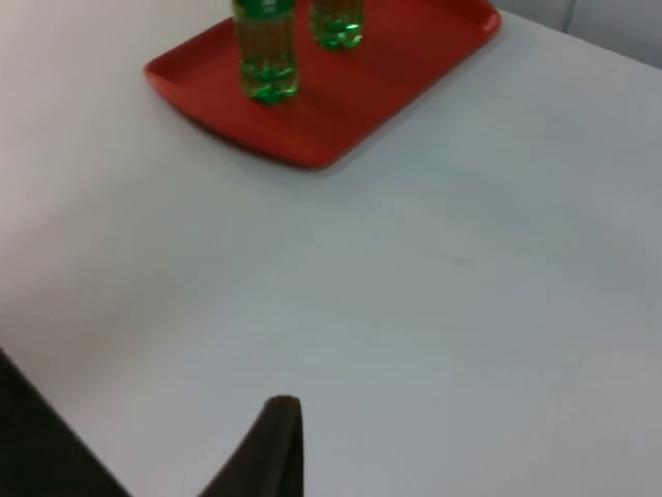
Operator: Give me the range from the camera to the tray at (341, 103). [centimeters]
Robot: around 65.7 centimeters
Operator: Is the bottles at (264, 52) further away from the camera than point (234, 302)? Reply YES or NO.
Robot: YES
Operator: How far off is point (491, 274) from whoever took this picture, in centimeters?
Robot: around 50.9 centimeters
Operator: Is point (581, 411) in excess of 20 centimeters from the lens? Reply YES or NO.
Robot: YES
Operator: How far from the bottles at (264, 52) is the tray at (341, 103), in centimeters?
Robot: around 9.4 centimeters
